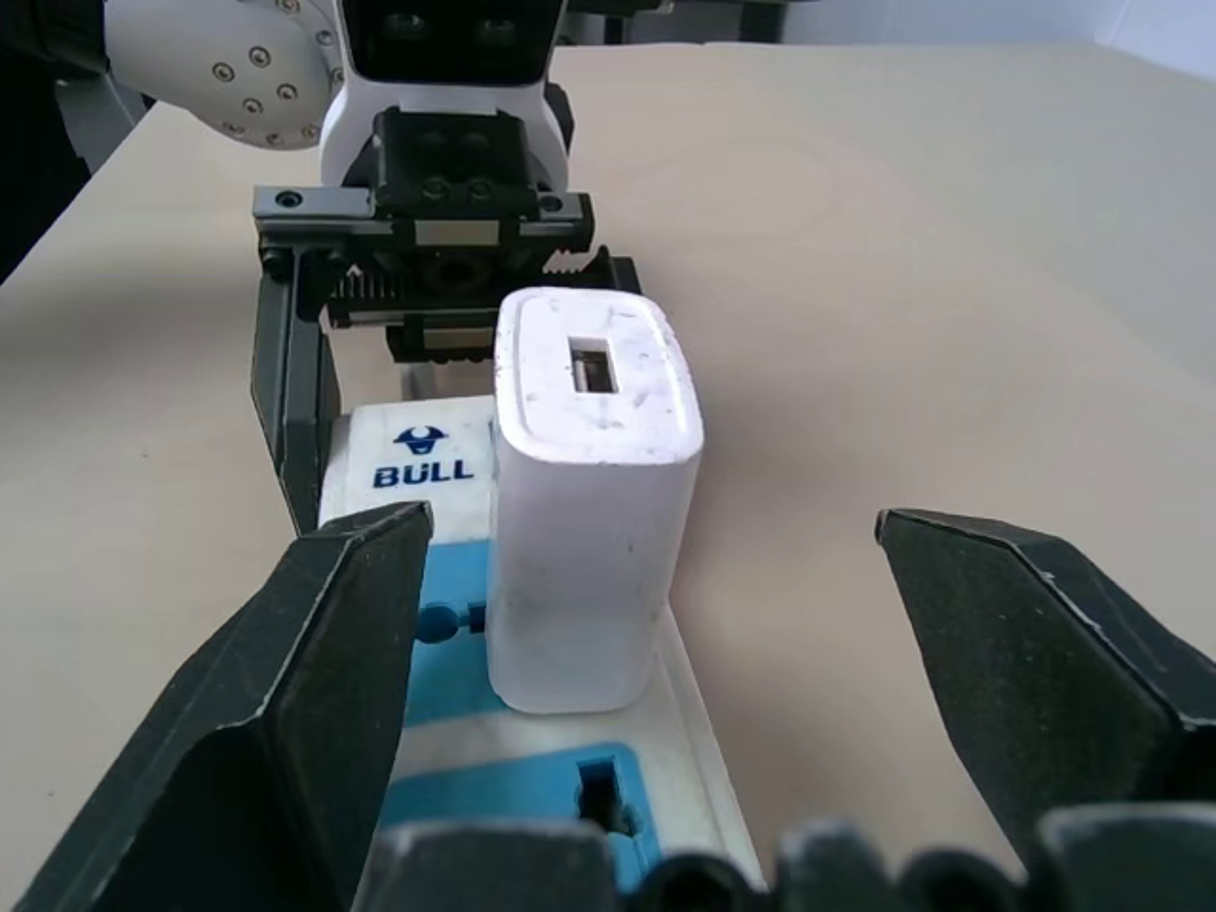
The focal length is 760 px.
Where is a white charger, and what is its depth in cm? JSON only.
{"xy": [589, 494], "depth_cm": 9.1}
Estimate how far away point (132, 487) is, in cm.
18.6
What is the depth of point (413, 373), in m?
0.228
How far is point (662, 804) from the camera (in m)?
0.104
